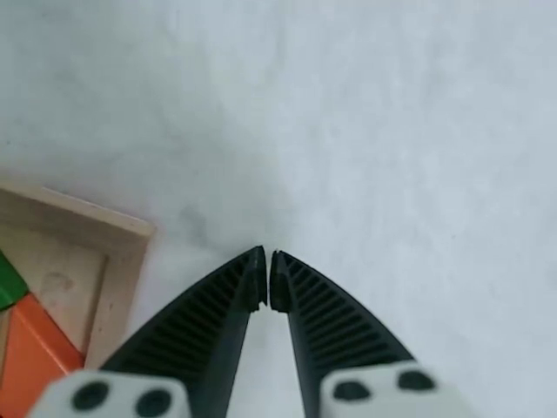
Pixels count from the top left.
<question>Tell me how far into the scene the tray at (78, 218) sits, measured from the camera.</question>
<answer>113 millimetres</answer>
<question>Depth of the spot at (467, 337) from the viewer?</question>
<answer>141 millimetres</answer>
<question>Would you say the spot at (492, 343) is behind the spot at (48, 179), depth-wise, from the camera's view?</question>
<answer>yes</answer>
